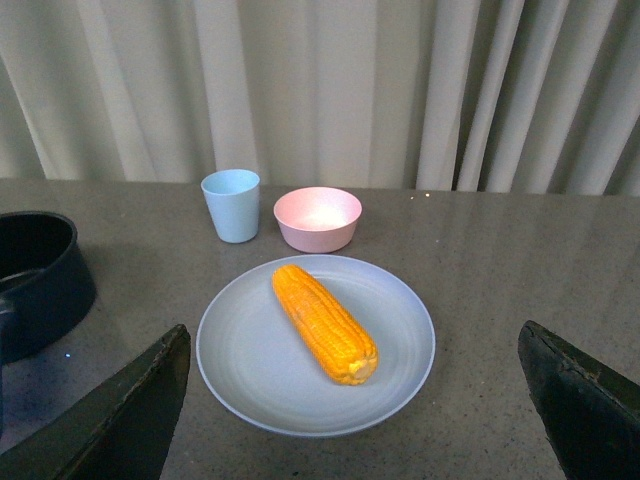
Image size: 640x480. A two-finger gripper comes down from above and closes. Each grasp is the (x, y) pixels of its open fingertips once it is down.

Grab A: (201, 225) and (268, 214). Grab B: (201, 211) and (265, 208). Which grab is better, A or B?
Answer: B

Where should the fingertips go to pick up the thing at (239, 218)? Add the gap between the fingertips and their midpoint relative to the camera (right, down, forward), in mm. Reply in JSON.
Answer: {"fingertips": [[201, 215], [266, 207]], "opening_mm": 86, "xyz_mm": [-114, -44, 531]}

